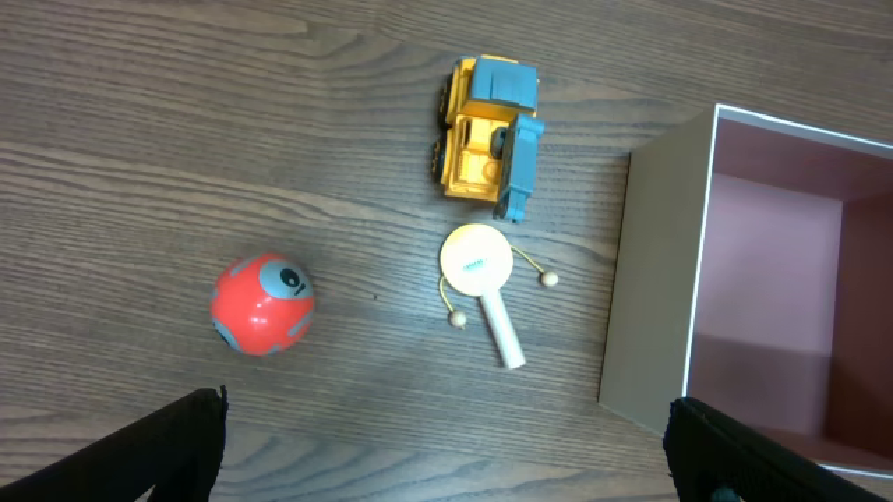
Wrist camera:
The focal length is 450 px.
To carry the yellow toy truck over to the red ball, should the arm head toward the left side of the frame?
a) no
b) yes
b)

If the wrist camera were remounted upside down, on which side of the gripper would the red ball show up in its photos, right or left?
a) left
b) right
b)

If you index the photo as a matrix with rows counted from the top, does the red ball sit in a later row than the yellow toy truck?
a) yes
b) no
a)

